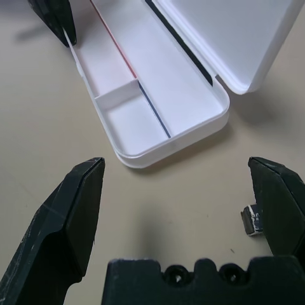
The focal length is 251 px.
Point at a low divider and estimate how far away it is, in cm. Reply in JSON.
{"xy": [116, 94], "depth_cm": 20.6}
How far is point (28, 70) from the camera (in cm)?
24.7
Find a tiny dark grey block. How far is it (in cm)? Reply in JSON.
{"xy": [252, 220], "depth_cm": 14.2}
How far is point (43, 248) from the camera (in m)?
0.069
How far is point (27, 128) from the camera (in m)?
0.210
